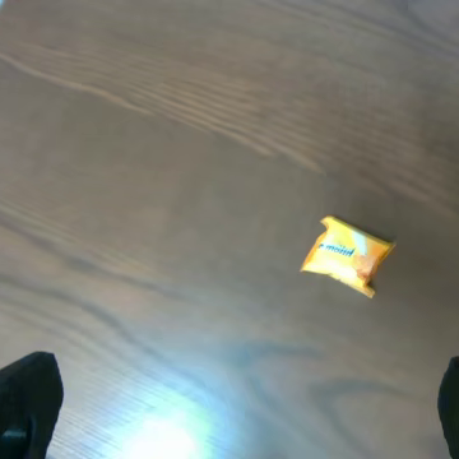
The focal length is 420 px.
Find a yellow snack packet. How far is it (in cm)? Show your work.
Pixel: (348, 254)
Edge pixels: (315, 243), (377, 267)
Size in the image = √((377 - 315)² + (267 - 243)²) = 66 px
True size ≈ 6.4 cm
Depth = focal length · true size / size in the image = 420 · 6.4 / 66 = 40.7 cm
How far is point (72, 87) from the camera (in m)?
0.53
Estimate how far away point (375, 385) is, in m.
0.39
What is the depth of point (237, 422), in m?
0.40
